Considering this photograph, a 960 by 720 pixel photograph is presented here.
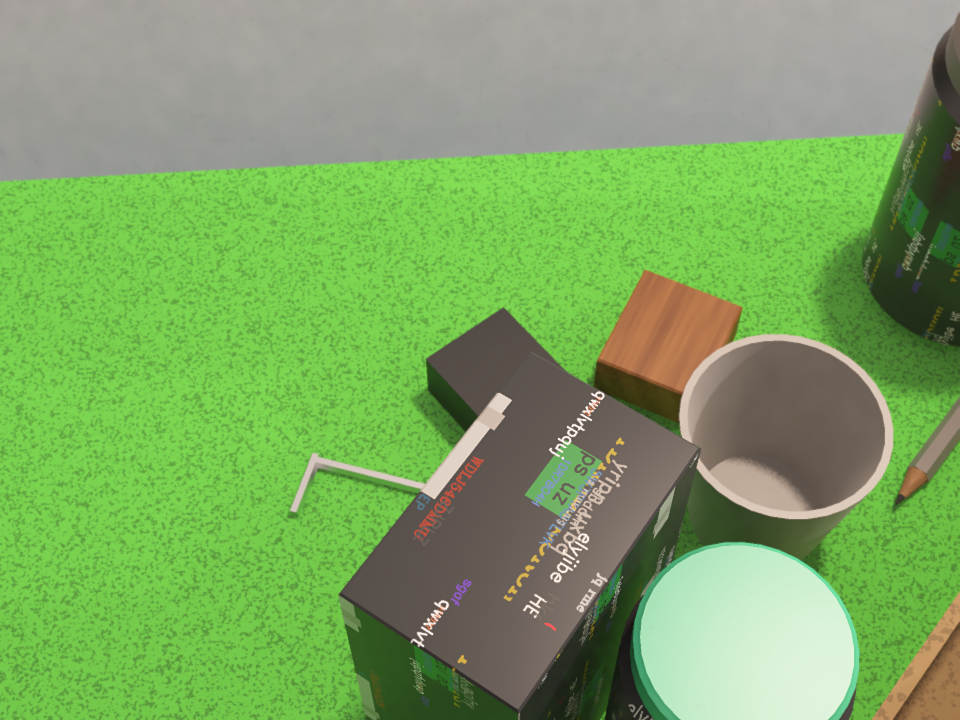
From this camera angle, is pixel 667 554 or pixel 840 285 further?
pixel 840 285

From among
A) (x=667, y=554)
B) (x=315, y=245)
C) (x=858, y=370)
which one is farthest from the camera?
(x=315, y=245)

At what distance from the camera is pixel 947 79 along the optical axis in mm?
560

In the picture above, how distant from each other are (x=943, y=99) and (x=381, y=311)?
26.1 centimetres

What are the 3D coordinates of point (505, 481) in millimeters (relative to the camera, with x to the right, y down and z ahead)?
(8, 37, 441)

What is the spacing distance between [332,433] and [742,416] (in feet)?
0.58

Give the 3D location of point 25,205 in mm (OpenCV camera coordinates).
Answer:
(-220, -75, 703)

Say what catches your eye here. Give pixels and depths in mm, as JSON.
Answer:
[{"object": "block", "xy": [663, 343], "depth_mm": 629}, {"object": "box", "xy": [520, 559], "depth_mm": 428}]

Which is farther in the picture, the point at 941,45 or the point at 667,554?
the point at 941,45

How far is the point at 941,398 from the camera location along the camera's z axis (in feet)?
2.11

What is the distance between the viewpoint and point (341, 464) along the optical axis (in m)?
0.62

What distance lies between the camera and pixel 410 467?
626 millimetres

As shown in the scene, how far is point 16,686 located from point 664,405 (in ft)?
0.95

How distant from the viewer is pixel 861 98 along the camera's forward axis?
3.511 ft

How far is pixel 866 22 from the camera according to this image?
100.4cm

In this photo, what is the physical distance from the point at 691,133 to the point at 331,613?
61.1 cm

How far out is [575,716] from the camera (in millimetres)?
503

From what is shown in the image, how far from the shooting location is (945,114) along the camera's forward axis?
0.56m
